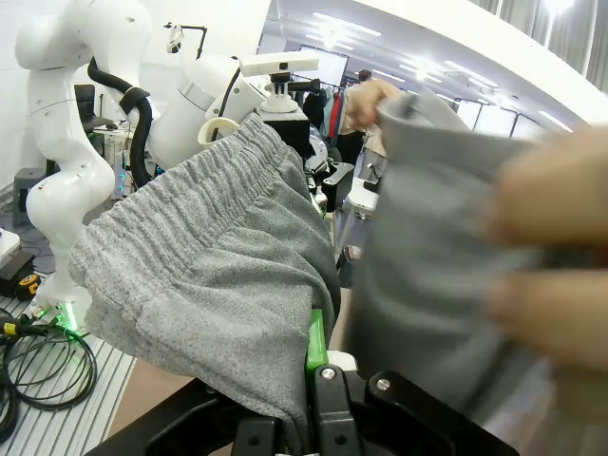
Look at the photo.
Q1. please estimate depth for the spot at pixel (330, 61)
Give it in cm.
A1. I'd say 538.7 centimeters.

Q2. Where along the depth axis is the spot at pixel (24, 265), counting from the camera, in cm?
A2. About 74.2 centimeters.

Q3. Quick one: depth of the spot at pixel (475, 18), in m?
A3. Somewhere near 3.117 meters.

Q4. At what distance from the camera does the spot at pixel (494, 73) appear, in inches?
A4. Approximately 152.5 inches.

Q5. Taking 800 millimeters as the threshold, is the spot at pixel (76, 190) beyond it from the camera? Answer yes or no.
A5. No

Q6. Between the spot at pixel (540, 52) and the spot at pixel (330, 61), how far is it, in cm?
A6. The distance is about 344.2 centimeters.

